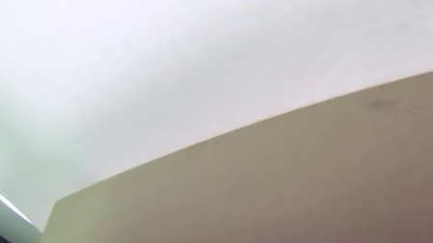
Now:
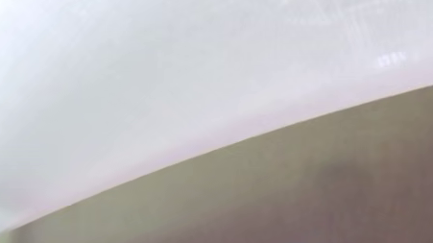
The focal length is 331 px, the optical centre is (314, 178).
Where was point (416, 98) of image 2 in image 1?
[418, 78]
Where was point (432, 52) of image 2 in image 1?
[428, 62]
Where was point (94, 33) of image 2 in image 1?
[274, 30]
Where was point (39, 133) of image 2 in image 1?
[204, 84]
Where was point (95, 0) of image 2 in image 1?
[282, 15]
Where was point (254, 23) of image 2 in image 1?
[350, 41]
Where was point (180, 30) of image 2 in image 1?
[317, 38]
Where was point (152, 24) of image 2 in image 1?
[304, 33]
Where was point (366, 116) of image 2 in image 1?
[396, 85]
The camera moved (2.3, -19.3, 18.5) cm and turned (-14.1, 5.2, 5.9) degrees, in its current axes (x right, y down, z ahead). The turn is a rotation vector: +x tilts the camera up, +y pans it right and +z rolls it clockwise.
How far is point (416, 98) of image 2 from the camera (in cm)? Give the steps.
Match in image 1: (418, 78)
Lens distortion: too large to triangulate
Depth ≈ 18.4 cm
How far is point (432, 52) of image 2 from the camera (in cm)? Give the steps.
Match in image 1: (428, 62)
Lens distortion: too large to triangulate
Depth ≈ 19.2 cm
